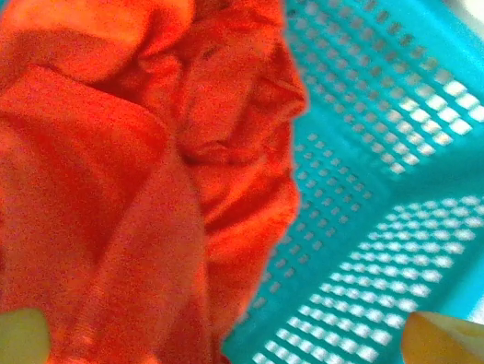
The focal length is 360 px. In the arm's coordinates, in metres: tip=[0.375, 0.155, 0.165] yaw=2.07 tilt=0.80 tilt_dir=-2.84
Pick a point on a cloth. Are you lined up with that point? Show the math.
Cloth: pixel (115, 161)
Spot straight below the gripper: (187, 321)
Offset right in the picture ~ -0.043 m
Offset up in the picture ~ 0.084 m
Picture right, in the arm's axes = (cos(yaw), sin(yaw)) = (cos(2.07), sin(2.07)) = (-0.479, 0.878)
Picture up, in the arm's axes = (-sin(yaw), cos(yaw)) = (-0.878, -0.479)
Move = offset right * picture right + offset up * picture up = -0.043 * (-0.479, 0.878) + 0.084 * (-0.878, -0.479) = (-0.053, -0.078) m
Goal = tip + move = (0.375, 0.155) + (-0.053, -0.078) = (0.322, 0.077) m
Length of the move = sqrt((-0.053)**2 + (-0.078)**2) = 0.094 m
Lined up (within 0.02 m)? 0.094 >= 0.02, so no
